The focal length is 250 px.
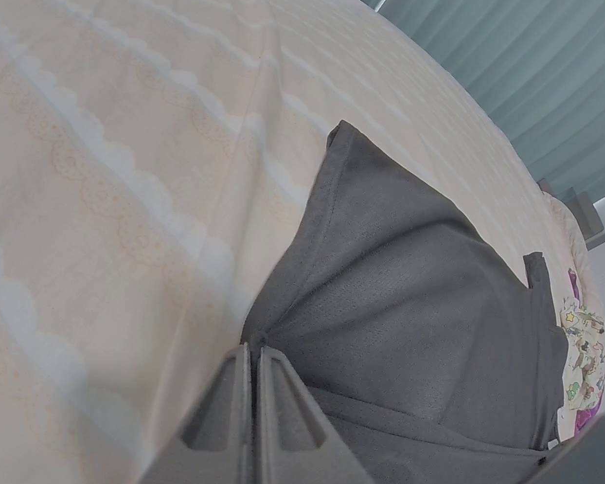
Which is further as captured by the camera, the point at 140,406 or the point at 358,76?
the point at 358,76

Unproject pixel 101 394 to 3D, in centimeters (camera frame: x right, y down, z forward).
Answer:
(-7.1, 5.9, 6.7)

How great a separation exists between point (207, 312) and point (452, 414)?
17.6 cm

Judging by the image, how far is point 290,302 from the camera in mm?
115

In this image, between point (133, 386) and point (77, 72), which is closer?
point (133, 386)

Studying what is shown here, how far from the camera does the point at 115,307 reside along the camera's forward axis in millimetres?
81

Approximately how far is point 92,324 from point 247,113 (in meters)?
0.150

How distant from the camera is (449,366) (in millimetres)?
157

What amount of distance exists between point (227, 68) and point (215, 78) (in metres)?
0.020

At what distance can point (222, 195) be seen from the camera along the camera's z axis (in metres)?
0.124

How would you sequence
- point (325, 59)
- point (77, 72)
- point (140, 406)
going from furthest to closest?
point (325, 59) > point (77, 72) > point (140, 406)

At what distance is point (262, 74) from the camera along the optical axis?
0.585ft

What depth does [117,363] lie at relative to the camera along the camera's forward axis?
2.95 inches

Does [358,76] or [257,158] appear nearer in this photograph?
[257,158]

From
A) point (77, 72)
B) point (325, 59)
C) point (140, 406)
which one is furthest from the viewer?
point (325, 59)

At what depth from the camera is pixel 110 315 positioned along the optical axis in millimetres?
79

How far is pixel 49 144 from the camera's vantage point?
81 millimetres

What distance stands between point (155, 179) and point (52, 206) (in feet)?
0.168

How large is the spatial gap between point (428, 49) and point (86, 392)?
5.522ft

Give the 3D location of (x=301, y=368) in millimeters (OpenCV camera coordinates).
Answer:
(1, 57, 108)

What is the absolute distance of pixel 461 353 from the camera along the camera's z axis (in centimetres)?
16.9

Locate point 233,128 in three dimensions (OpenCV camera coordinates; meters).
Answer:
(-0.043, -0.073, 0.148)

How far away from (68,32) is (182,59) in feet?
0.344
